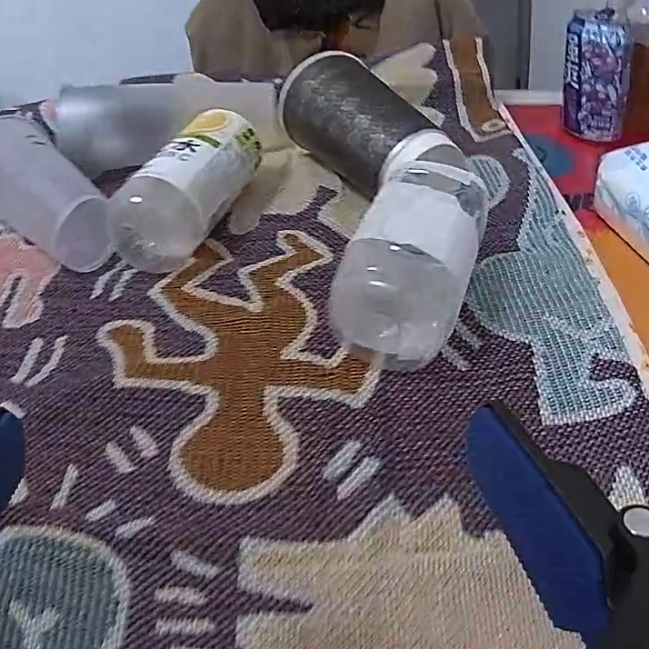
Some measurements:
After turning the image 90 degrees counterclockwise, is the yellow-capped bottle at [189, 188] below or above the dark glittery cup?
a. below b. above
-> a. below
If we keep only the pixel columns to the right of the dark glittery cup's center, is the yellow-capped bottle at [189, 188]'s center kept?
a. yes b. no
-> b. no
